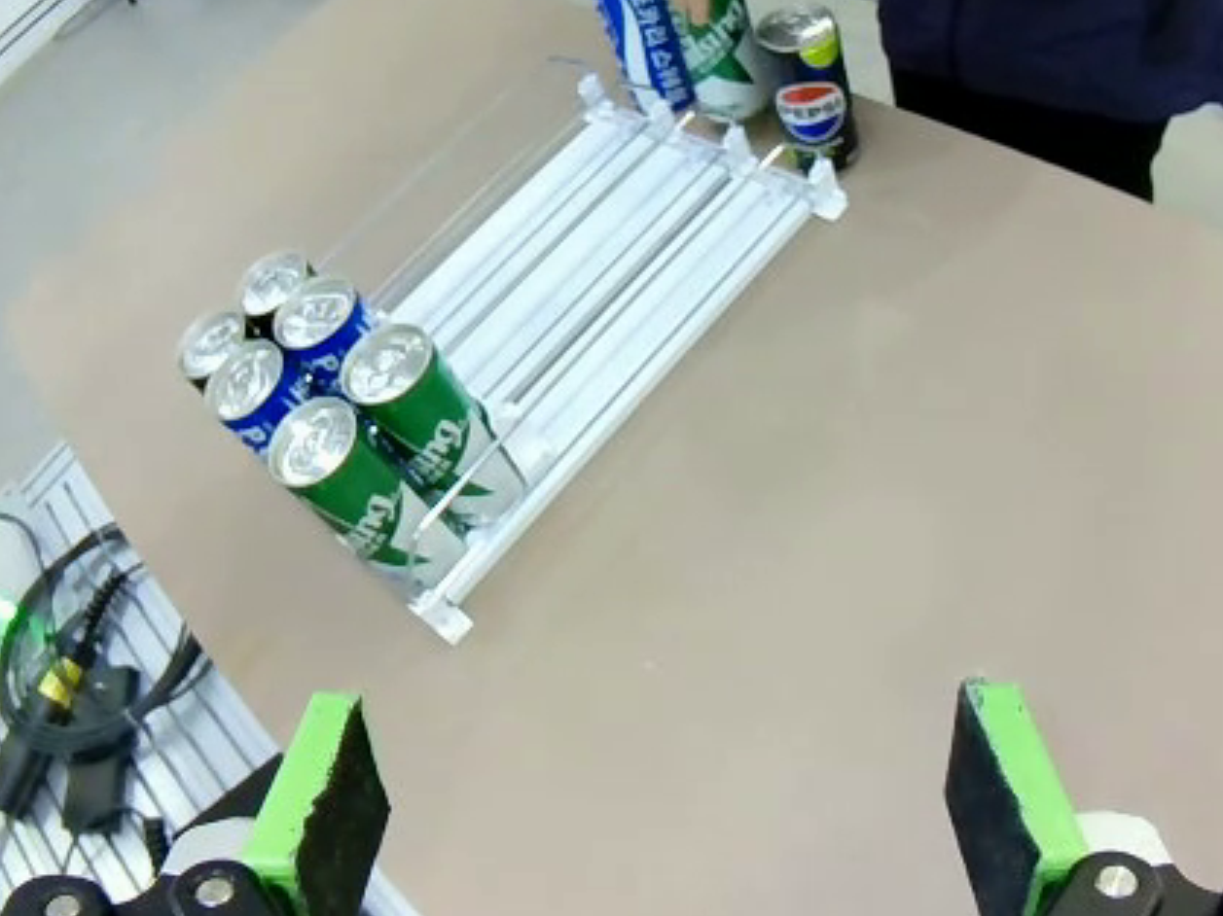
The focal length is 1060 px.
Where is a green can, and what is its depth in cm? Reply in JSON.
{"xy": [398, 377], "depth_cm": 51.7}
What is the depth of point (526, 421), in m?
0.655
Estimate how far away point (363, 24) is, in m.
1.029
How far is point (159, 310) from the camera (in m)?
0.846
